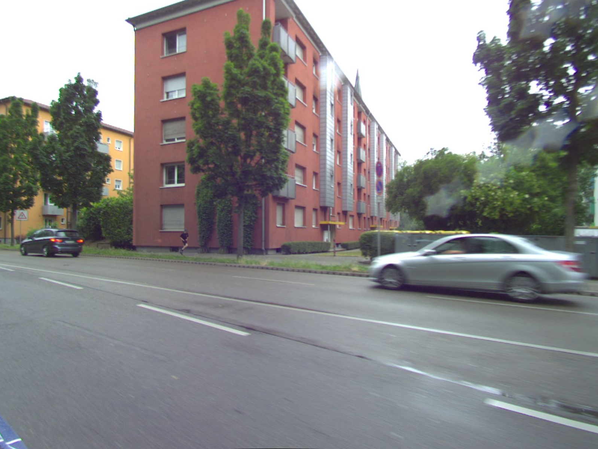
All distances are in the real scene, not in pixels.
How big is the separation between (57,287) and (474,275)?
995 centimetres

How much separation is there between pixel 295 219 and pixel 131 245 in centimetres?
1133

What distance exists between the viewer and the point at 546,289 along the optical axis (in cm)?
766

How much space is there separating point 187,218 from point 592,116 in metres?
19.4

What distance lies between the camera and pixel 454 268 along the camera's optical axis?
339 inches

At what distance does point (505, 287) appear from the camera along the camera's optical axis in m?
8.08

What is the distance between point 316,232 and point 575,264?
2074cm

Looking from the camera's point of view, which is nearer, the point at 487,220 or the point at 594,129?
the point at 594,129

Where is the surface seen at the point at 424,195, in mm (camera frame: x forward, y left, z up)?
(23398, -7683, 1708)

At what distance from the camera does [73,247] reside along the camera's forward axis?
19200 mm

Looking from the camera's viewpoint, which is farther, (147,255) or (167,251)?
(167,251)

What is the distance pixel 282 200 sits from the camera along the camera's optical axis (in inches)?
877

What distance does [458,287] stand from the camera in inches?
338

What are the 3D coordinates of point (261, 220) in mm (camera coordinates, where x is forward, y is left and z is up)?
(20799, 2136, 234)

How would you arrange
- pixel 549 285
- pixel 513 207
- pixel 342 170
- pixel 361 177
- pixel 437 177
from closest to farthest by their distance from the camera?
pixel 549 285, pixel 513 207, pixel 437 177, pixel 342 170, pixel 361 177

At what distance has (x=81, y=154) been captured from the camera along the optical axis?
75.6 ft

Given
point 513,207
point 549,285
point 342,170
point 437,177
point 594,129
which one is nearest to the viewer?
point 549,285

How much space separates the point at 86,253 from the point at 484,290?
760 inches

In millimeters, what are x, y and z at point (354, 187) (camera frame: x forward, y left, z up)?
(38646, -5629, 3720)

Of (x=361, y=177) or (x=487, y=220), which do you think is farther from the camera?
(x=361, y=177)

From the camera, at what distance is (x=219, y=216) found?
70.8 feet

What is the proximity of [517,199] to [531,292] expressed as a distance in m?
13.1

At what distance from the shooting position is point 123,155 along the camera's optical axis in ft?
173
